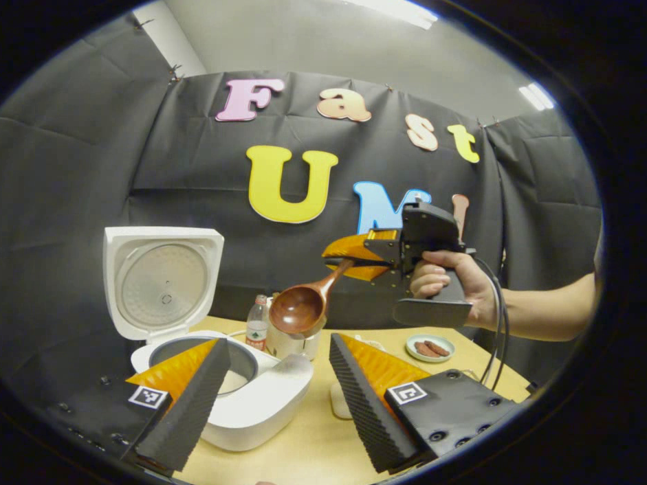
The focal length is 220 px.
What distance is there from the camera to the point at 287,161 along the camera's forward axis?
80.5 cm

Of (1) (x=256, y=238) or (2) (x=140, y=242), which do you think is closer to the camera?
(2) (x=140, y=242)

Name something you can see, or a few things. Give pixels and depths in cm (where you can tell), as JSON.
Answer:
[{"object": "wooden spoon", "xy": [304, 307]}, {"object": "white rice cooker", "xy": [263, 400], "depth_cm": 22.1}, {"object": "small plate", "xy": [430, 348], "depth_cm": 71.8}, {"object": "wooden table", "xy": [311, 441]}, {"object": "small water bottle", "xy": [257, 324]}, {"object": "chopstick holder", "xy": [291, 346], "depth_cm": 57.1}]

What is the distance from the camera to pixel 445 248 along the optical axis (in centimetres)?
23.7

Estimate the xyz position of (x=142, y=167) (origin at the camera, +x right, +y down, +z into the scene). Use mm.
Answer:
(-742, -383, 643)

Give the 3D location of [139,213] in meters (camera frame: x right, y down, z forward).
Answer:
(-0.744, -0.144, 0.664)

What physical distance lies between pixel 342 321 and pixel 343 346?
2.771ft

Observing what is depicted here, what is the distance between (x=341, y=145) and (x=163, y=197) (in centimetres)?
78.3

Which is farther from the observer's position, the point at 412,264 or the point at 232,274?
the point at 232,274

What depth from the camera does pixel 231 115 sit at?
75.0 cm

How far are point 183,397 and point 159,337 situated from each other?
0.411 metres

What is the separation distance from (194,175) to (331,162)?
0.555m

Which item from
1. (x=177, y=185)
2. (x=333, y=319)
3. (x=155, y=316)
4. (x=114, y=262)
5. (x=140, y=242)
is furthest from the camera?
(x=333, y=319)

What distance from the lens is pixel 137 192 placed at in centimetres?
65.1

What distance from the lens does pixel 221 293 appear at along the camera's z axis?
2.626 feet

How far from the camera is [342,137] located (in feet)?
2.791

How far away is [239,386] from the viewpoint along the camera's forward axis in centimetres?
36.4

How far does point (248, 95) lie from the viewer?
0.760 m
